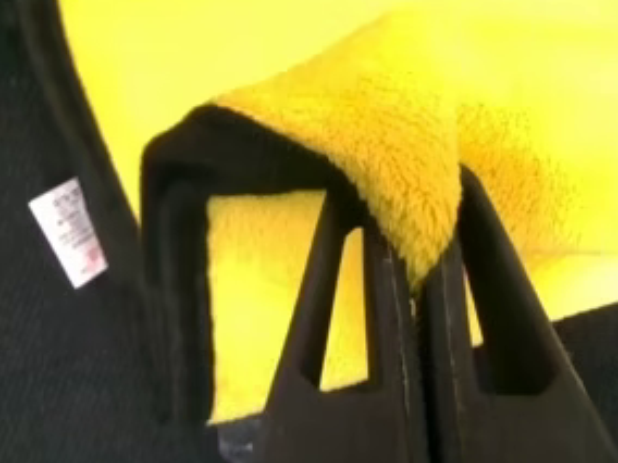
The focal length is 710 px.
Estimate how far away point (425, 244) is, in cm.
10.4
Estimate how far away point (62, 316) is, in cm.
17.6
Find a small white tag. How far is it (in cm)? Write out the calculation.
Pixel: (68, 229)
Edge pixels: (50, 189), (94, 276)
Apparent size = sqrt((94 - 50)^2 + (276 - 189)^2) = 97 px
True size: about 2.4 cm
Depth = focal length * true size / apparent size = 710 * 2.4 / 97 = 17.6 cm
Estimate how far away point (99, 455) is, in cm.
18.1
